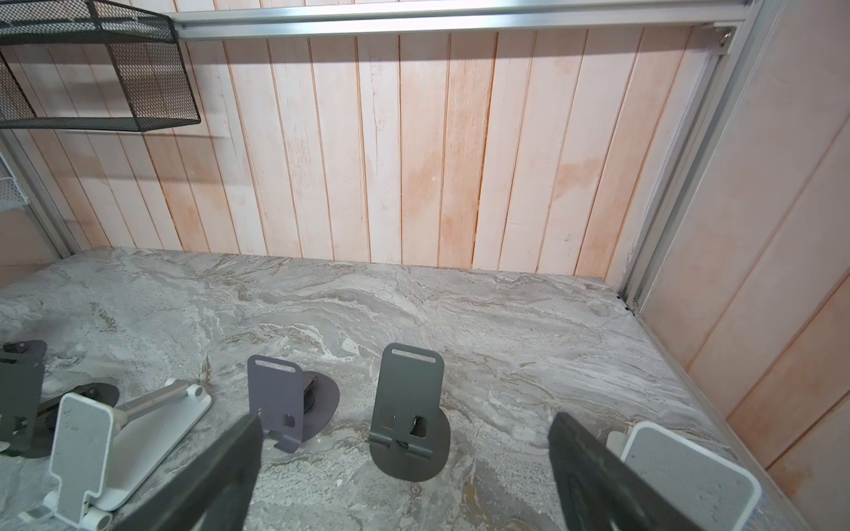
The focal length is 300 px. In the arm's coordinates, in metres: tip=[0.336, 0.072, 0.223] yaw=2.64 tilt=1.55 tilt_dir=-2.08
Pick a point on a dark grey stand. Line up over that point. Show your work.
Dark grey stand: at (408, 439)
Spot straight below the gripper: below the image
Offset right in the image ≈ 0.003 m
Offset up in the image ≈ 0.101 m
Image right, in the arm's axes = (cos(yaw), sin(yaw)) = (cos(2.64), sin(2.64)) = (-0.877, 0.481)
Image up, in the arm's axes = (-sin(yaw), cos(yaw)) = (-0.481, -0.877)
Move = offset right × image right + offset up × image up = 0.003 × (-0.877, 0.481) + 0.101 × (-0.481, -0.877) = (-0.051, -0.087) m
Goal = tip + move = (0.336, 0.072) + (-0.051, -0.087) = (0.285, -0.015) m
Length of the move = √((-0.051)² + (-0.087)²) = 0.101 m
Lined up already (within 0.02 m)? 0.101 ≥ 0.02, so no
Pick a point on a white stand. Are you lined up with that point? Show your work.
White stand: at (104, 458)
Spot straight below the gripper: below the image
Offset right in the image ≈ -0.244 m
Offset up in the image ≈ 0.085 m
Image right, in the arm's axes = (cos(yaw), sin(yaw)) = (cos(2.64), sin(2.64)) = (-0.877, 0.481)
Image up, in the arm's axes = (-sin(yaw), cos(yaw)) = (-0.481, -0.877)
Move = offset right × image right + offset up × image up = -0.244 × (-0.877, 0.481) + 0.085 × (-0.481, -0.877) = (0.173, -0.192) m
Goal = tip + move = (0.336, 0.072) + (0.173, -0.192) = (0.509, -0.120) m
Length of the move = √(0.173² + (-0.192)²) = 0.258 m
Lined up (within 0.02 m)? 0.258 ≥ 0.02, so no
